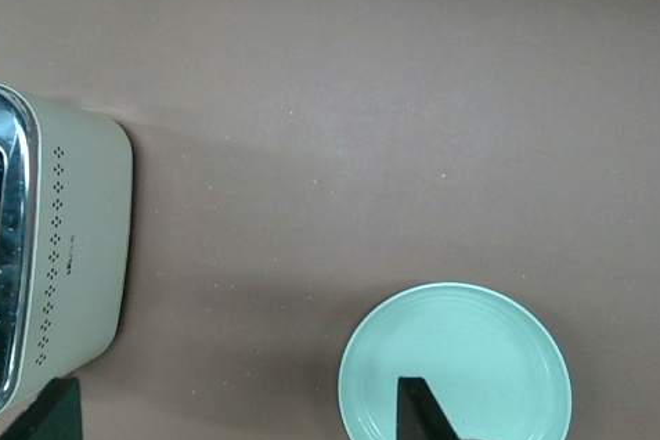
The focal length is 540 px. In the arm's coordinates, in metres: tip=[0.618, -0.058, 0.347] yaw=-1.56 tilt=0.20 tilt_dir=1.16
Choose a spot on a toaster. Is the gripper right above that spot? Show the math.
Toaster: at (62, 251)
Going straight down, the gripper lands at: (334, 247)
Offset right in the picture ≈ -0.201 m
Offset up in the picture ≈ 0.013 m
Picture right, in the arm's axes = (cos(yaw), sin(yaw)) = (cos(-1.56), sin(-1.56)) = (0.011, -1.000)
Picture up, in the arm's axes = (-sin(yaw), cos(yaw)) = (1.000, 0.011)
Move = offset right × picture right + offset up × picture up = -0.201 × (0.011, -1.000) + 0.013 × (1.000, 0.011) = (0.011, 0.201) m
Goal = tip + move = (0.618, -0.058) + (0.011, 0.201) = (0.629, 0.143) m
Distance to move = √(0.011² + 0.201²) = 0.201 m
Lined up (within 0.02 m)? 0.201 ≥ 0.02, so no
